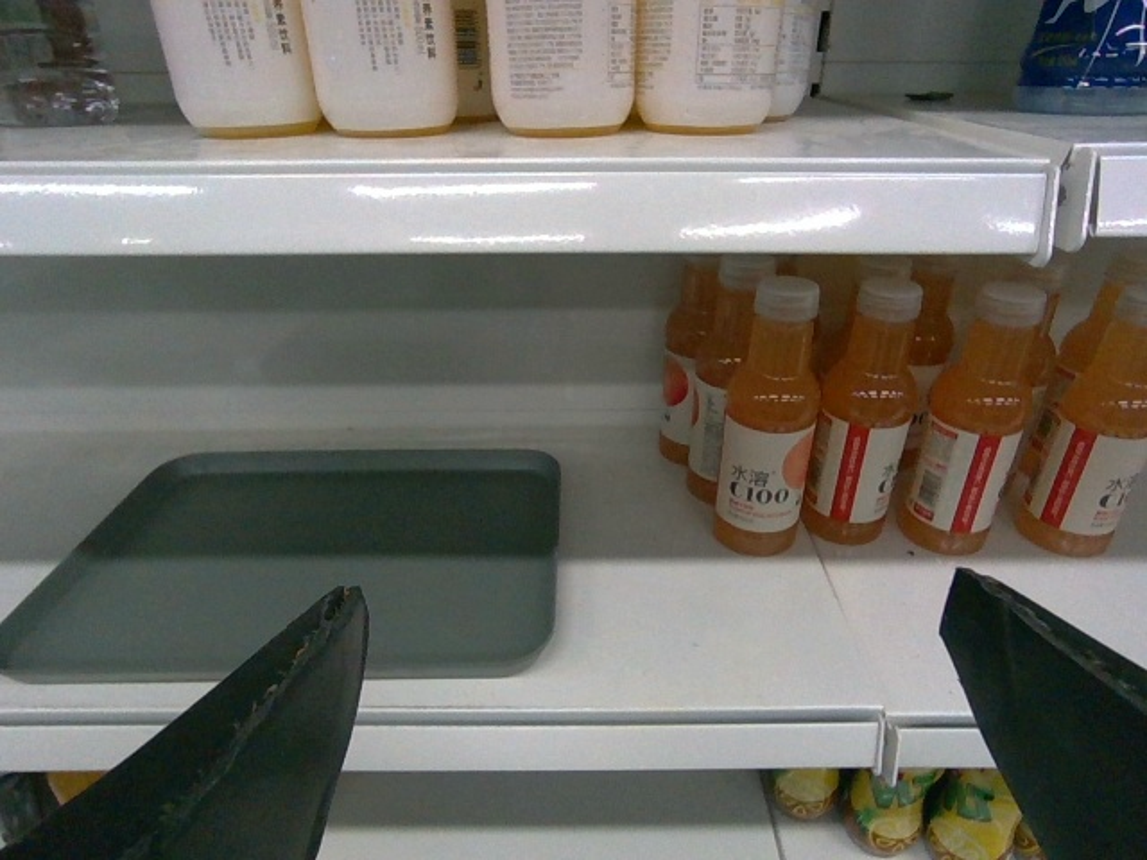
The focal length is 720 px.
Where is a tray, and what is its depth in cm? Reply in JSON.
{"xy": [448, 608], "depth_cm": 46.6}
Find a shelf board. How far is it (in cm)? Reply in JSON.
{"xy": [694, 654], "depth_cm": 43.9}
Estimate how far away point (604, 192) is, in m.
0.255
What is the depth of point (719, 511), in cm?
53.0
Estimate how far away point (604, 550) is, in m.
0.528
